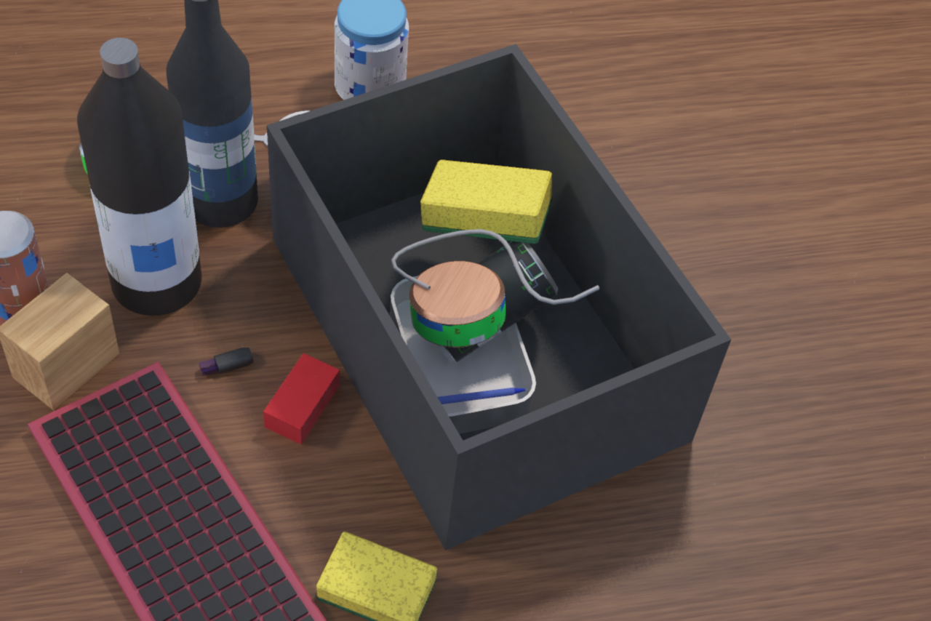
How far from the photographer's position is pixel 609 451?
1.328m

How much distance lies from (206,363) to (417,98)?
0.319 meters

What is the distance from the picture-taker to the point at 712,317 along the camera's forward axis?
127.9cm

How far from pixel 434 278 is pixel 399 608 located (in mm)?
292

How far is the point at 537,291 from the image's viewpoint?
1.384 meters

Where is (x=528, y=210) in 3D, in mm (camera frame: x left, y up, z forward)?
(-57, 91, 1370)

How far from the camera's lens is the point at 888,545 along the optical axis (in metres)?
1.356

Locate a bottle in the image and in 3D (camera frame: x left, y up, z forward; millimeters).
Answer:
[140, 185], at (278, 107, 1288)

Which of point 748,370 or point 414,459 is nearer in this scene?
point 414,459

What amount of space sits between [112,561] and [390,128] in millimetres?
480

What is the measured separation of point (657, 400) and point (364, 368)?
0.265 metres

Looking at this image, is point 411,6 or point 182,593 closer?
point 182,593

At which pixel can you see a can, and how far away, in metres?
[457,304], 1.316 metres

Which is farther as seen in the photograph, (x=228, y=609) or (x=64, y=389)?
(x=64, y=389)

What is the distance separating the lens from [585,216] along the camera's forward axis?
4.671 ft

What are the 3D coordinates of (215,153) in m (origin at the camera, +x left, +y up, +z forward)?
(0.236, 0.148, 1.421)

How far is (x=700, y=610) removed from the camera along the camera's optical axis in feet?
4.287

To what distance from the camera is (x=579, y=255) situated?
146.8 cm

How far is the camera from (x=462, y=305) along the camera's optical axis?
1.315 metres
